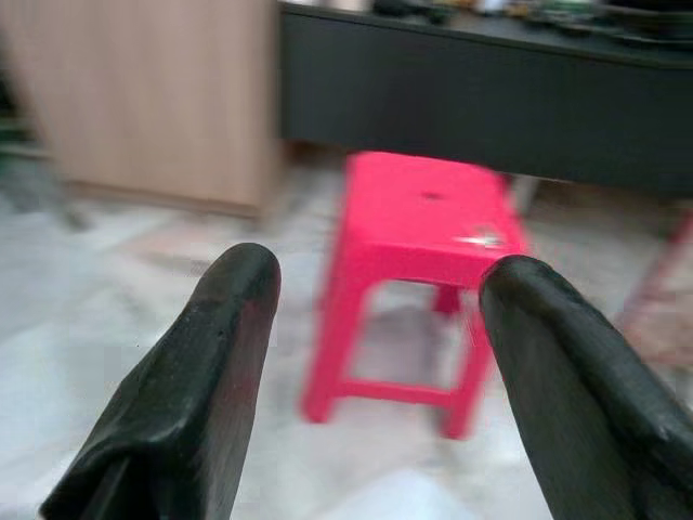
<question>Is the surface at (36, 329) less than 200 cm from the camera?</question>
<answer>Yes</answer>
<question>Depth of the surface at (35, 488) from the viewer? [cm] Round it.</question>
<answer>The surface at (35, 488) sits about 77 cm away.</answer>
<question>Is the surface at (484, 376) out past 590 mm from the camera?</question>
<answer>Yes</answer>
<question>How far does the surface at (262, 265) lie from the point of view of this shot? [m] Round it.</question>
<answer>0.10 m or so.</answer>
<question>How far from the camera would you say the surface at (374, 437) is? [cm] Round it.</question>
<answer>The surface at (374, 437) sits about 89 cm away.</answer>
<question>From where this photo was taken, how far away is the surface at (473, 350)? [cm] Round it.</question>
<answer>That's 75 cm.</answer>
